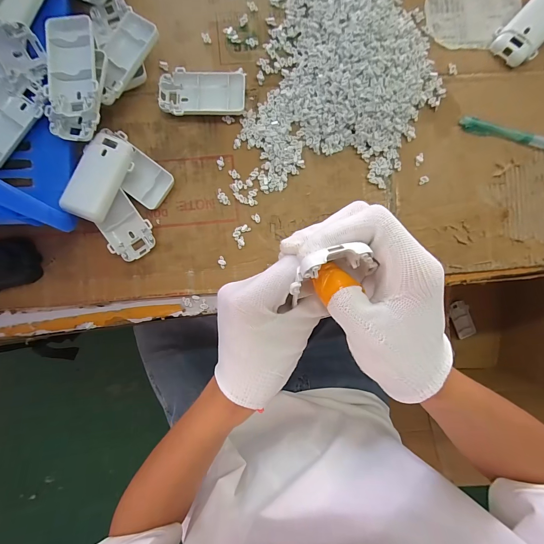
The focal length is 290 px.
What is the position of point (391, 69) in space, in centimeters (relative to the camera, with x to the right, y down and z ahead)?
(12.5, -21.5, 35.1)

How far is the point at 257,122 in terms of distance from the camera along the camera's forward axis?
0.35 m

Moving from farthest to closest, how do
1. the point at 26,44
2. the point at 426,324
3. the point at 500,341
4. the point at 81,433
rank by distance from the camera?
the point at 81,433
the point at 500,341
the point at 26,44
the point at 426,324

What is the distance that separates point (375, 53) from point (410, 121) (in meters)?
0.08

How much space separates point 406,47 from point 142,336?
21.95 inches

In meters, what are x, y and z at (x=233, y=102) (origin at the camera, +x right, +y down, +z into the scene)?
(-0.047, -0.189, 0.345)

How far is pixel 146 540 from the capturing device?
23.2 cm

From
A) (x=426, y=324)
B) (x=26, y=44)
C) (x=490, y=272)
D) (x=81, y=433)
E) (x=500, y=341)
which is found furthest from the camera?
(x=81, y=433)

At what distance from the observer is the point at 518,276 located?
1.289 ft

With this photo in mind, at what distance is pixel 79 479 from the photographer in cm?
86.2

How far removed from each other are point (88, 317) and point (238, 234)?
0.20m

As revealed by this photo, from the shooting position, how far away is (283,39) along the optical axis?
0.36 meters

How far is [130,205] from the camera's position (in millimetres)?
313

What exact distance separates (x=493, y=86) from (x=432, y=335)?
36.4 centimetres

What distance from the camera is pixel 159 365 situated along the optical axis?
0.48m

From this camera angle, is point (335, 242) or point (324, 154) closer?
point (335, 242)

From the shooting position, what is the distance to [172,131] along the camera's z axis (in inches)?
13.50

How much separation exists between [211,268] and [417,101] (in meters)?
0.30

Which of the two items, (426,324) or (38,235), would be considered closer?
(426,324)

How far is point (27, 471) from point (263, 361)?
1.22m

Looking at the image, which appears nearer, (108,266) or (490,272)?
(108,266)

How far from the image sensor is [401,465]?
1.140ft

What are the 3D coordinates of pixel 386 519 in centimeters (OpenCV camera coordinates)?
(11.5, 25.6, 29.3)
